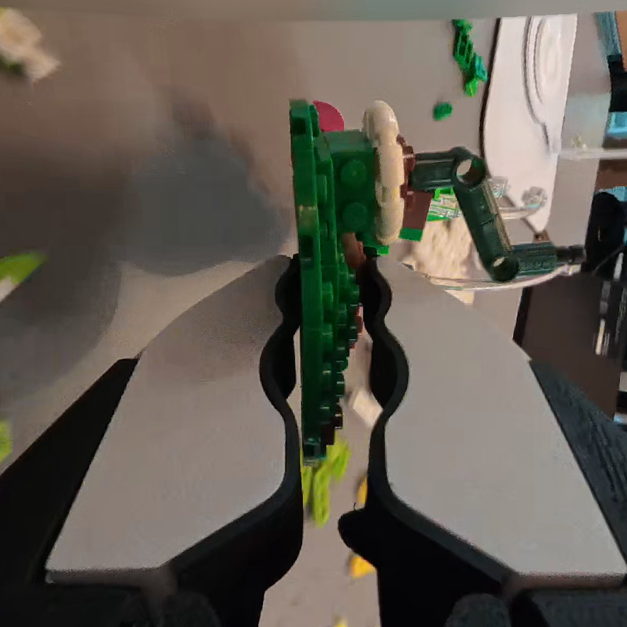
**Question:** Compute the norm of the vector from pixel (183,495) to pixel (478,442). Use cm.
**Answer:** 4.0 centimetres.

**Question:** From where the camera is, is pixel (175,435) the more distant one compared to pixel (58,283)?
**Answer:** No.

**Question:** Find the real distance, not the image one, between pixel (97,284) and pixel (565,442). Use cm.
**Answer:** 12.4 centimetres.

